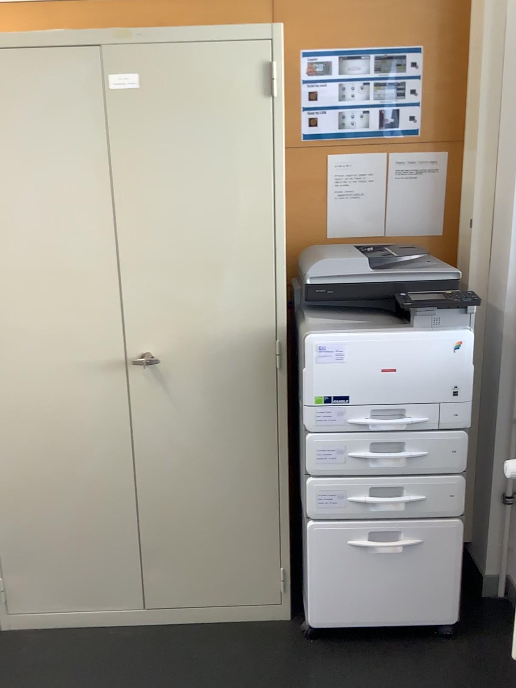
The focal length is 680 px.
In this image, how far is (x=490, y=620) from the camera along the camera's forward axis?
7.74ft

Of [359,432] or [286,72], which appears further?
[286,72]

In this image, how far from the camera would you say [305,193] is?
96.9 inches

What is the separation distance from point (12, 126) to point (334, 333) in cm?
108

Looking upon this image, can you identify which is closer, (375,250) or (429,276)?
(429,276)

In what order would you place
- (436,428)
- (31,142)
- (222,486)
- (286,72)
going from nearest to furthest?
1. (31,142)
2. (436,428)
3. (222,486)
4. (286,72)

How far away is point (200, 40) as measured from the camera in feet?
6.06

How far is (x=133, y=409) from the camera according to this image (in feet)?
6.96

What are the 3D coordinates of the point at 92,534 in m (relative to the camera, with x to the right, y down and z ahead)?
(-0.55, 0.63, 2.25)

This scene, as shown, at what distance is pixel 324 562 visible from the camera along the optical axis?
2.14m

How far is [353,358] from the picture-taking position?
1961 millimetres

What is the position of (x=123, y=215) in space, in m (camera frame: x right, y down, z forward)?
(-0.39, -0.37, 1.96)

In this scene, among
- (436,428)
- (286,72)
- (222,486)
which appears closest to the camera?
(436,428)

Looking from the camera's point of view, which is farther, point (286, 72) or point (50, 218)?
point (286, 72)

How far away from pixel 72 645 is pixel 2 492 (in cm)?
56

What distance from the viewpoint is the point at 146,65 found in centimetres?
185

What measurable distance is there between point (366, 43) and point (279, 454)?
4.82ft

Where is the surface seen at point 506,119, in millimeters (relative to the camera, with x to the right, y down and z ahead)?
(767, -692, 2096)

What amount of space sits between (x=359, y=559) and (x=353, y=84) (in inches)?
62.8

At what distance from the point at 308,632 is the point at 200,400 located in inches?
34.2

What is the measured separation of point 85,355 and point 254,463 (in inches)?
25.0

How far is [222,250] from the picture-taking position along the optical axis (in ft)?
6.57

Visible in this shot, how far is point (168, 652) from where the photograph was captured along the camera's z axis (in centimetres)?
221
